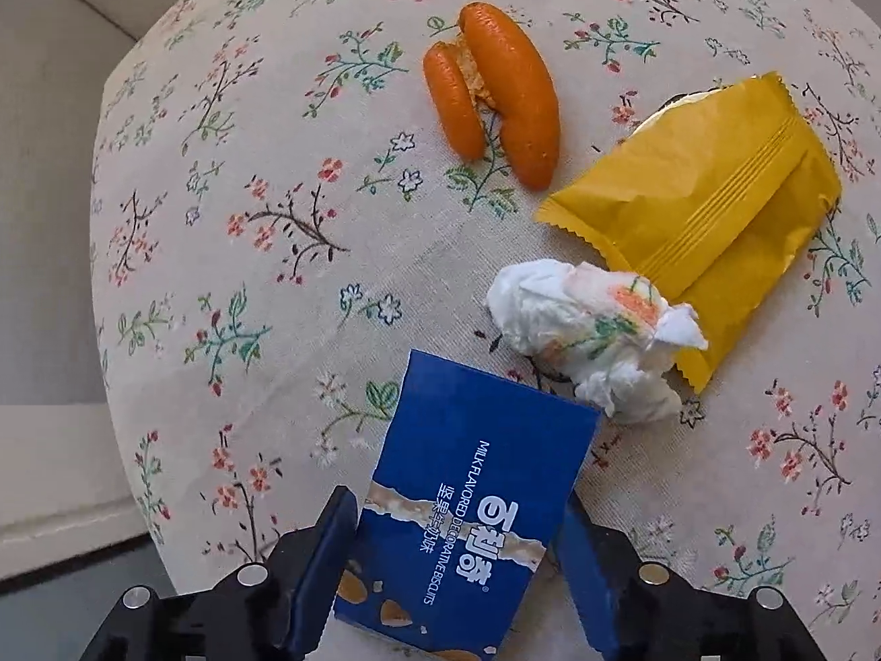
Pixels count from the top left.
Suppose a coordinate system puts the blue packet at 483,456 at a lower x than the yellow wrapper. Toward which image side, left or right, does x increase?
right
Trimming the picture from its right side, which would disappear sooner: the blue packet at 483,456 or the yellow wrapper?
the yellow wrapper
